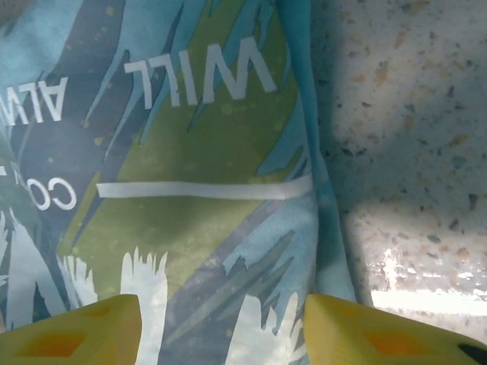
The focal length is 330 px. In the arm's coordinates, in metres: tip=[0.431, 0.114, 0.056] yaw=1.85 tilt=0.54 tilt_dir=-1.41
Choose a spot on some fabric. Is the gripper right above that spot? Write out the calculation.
Fabric: at (131, 140)
Where the gripper would land: (241, 285)
Error right in the picture ≈ -0.034 m
Error up in the picture ≈ 0.042 m
Picture right, in the arm's axes = (cos(yaw), sin(yaw)) = (cos(1.85), sin(1.85)) = (-0.276, 0.961)
Picture up, in the arm's axes = (-sin(yaw), cos(yaw)) = (-0.961, -0.276)
Move = error right × picture right + error up × picture up = -0.034 × (-0.276, 0.961) + 0.042 × (-0.961, -0.276) = (-0.031, -0.044) m
Target = tip + move = (0.431, 0.114) + (-0.031, -0.044) = (0.400, 0.070) m
Distance to move = √((-0.031)² + (-0.044)²) = 0.054 m
Lined up (within 0.02 m)? 0.054 ≥ 0.02, so no
